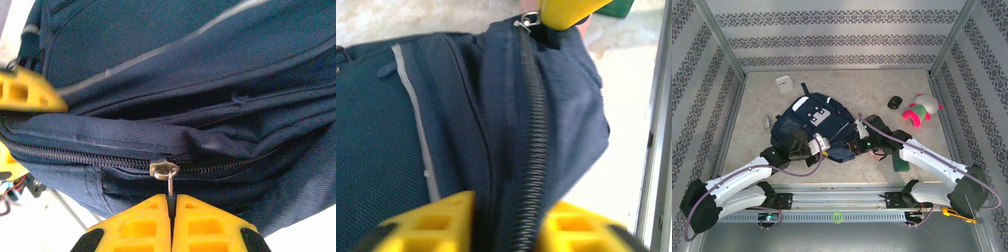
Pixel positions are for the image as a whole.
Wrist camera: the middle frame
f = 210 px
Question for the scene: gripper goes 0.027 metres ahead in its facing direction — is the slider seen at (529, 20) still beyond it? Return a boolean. True
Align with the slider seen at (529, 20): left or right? right
